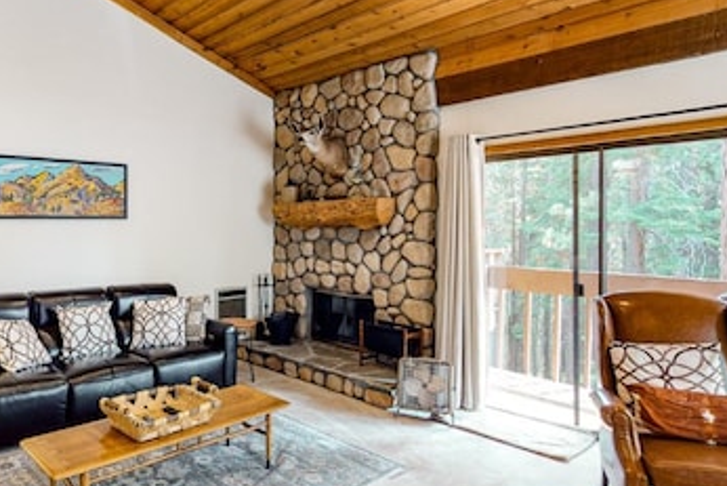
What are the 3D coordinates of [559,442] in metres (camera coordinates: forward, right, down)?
(4.00, 1.27, 1.35)

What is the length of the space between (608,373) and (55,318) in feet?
12.6

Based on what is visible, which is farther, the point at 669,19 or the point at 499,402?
the point at 499,402

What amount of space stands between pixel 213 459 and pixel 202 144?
331cm

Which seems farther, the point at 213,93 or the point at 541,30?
the point at 213,93

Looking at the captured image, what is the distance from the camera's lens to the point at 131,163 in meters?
4.80

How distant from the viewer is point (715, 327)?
11.0 feet

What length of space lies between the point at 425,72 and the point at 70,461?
3949mm

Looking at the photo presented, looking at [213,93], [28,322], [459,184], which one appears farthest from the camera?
[213,93]

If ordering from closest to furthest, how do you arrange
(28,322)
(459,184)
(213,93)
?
(28,322), (459,184), (213,93)

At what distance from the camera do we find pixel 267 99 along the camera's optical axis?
6.04 meters

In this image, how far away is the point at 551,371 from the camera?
4.70 metres

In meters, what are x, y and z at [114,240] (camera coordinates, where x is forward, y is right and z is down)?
(4.71, -2.38, -0.02)

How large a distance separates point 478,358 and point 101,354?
298 cm

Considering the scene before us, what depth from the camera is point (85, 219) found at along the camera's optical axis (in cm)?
448

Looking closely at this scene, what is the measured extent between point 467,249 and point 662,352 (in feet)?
5.18

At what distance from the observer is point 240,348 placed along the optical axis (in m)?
5.66

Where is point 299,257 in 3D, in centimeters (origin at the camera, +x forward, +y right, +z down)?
(593, -77, 16)

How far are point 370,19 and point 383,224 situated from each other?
180cm

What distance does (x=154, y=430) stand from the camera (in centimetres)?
261

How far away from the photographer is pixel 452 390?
4361mm

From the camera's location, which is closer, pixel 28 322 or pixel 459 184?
pixel 28 322

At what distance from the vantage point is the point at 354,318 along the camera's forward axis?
550 cm
